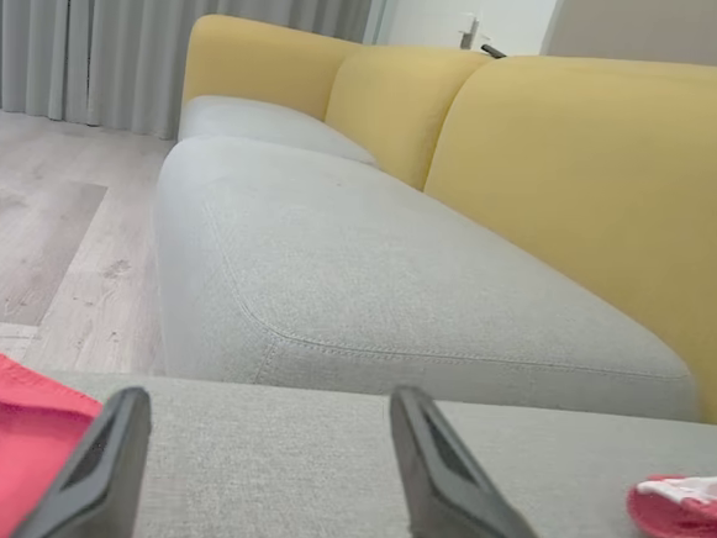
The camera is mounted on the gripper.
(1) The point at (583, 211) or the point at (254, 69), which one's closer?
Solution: The nearer to the camera, of the point at (254, 69) and the point at (583, 211), is the point at (583, 211).
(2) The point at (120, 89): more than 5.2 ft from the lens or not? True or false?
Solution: true
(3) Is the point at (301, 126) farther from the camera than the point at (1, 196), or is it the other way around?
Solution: Between the point at (1, 196) and the point at (301, 126), the one that lies farther from the camera is the point at (301, 126).
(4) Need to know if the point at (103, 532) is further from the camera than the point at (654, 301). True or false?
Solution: false
